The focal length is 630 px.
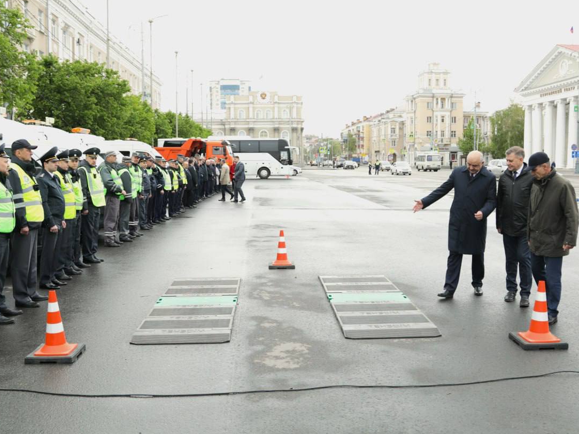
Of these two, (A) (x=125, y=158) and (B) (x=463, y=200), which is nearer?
(B) (x=463, y=200)

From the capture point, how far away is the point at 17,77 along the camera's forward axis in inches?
796

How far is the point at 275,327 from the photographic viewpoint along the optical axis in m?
6.88

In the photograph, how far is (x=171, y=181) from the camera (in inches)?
769

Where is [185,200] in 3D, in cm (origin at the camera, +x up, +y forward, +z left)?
(62, 2396, 400)

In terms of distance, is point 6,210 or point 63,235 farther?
point 63,235

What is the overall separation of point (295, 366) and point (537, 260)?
140 inches

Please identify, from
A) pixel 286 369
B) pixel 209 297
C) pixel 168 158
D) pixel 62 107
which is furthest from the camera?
pixel 168 158

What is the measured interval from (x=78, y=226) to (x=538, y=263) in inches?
274

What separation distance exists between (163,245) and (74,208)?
4.04 meters

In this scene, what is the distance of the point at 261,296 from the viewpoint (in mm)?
8455

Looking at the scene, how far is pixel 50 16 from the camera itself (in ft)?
150

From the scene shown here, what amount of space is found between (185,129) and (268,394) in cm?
7544

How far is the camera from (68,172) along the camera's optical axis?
32.4 ft

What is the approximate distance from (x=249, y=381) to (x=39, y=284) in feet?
16.9

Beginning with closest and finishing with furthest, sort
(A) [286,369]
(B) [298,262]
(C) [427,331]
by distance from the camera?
(A) [286,369] < (C) [427,331] < (B) [298,262]

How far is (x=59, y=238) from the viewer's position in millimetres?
9426

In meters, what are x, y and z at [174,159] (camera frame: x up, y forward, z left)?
(1.93, 21.02, 3.88)

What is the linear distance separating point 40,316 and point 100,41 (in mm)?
60232

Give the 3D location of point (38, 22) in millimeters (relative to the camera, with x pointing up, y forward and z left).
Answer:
(13576, 43543, 17519)

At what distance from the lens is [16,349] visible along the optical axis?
614cm

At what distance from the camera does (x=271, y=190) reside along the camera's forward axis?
3640 centimetres

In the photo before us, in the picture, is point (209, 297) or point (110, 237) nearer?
point (209, 297)
